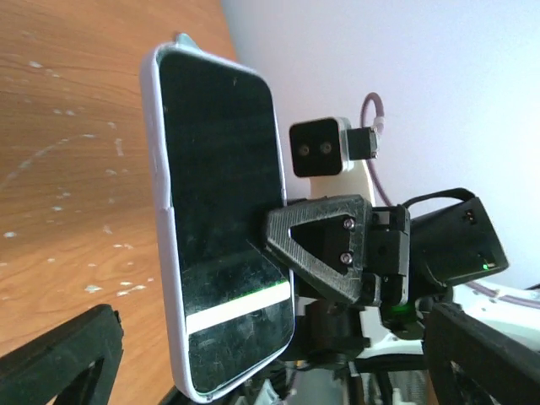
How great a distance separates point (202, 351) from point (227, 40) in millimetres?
683

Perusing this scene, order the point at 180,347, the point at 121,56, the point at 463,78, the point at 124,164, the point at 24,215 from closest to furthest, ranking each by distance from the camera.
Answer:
1. the point at 180,347
2. the point at 24,215
3. the point at 124,164
4. the point at 121,56
5. the point at 463,78

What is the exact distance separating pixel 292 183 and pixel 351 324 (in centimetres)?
39.3

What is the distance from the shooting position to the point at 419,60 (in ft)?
2.091

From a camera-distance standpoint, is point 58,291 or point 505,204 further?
point 505,204

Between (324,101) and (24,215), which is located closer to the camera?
(24,215)

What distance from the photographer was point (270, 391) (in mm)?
479

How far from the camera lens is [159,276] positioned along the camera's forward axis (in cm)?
34.5

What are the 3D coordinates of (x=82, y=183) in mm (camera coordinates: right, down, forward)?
(-162, -18, 287)

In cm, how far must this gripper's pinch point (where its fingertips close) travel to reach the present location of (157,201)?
6.5

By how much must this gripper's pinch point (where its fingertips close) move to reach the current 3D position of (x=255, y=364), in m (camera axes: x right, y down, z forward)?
(-0.007, 0.041, 0.061)

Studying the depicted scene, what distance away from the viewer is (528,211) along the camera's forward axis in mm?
622

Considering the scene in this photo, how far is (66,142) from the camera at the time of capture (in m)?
0.282

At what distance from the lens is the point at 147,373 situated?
0.301 m

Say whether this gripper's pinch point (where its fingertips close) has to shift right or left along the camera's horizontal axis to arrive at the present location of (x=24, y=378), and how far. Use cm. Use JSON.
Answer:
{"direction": "left", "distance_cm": 4.6}

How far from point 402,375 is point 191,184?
5.075ft

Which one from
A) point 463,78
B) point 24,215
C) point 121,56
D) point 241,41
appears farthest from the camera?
point 241,41

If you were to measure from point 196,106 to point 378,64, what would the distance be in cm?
63.1

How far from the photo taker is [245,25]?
0.739m

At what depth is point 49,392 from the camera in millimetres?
66

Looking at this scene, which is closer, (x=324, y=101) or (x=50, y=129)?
(x=50, y=129)

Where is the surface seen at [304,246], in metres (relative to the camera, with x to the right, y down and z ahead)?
(0.024, 0.028, 0.214)

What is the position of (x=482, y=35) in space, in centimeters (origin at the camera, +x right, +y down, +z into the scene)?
(39.2, -30.7, 59.5)

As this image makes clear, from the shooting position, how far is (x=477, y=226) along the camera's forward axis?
0.808ft

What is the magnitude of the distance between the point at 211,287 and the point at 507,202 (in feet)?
2.277

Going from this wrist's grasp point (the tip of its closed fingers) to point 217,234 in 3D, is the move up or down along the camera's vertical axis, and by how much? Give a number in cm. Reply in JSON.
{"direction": "up", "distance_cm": 2.1}

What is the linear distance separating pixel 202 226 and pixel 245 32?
28.40 inches
